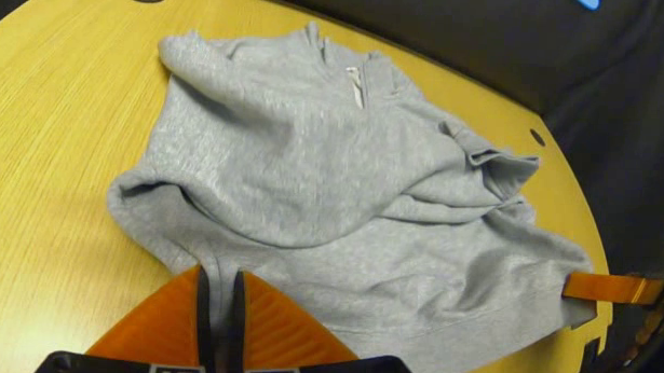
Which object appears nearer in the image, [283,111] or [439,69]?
[283,111]

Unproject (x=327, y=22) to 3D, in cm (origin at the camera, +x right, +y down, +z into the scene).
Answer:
(0.7, -29.9, 50.7)

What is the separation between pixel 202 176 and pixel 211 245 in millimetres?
56

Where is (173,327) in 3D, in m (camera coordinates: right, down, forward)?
(-0.046, 0.054, 0.095)

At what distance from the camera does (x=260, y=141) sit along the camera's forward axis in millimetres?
237

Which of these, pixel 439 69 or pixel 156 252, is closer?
pixel 156 252

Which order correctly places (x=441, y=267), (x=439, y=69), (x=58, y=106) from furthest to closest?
(x=439, y=69) → (x=441, y=267) → (x=58, y=106)

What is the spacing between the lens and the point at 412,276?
25.7 centimetres

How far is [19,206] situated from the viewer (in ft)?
0.51

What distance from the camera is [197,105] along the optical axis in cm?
24.8

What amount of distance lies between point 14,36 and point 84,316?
32.6 centimetres

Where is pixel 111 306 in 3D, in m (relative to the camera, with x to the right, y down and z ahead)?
(-0.122, 0.089, 0.165)

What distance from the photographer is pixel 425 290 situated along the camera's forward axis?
0.25m

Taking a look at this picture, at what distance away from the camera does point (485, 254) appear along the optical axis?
12.11 inches

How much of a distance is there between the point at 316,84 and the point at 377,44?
9.53 inches

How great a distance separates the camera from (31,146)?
0.587 feet

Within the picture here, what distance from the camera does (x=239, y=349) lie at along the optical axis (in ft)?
0.30

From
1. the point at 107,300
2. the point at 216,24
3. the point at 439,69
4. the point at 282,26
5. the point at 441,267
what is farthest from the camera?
the point at 439,69

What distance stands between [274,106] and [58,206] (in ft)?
0.55

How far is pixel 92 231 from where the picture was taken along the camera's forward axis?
0.18m

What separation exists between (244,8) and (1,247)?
1.493ft

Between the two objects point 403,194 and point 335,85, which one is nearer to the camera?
point 403,194

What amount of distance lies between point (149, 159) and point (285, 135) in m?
0.10
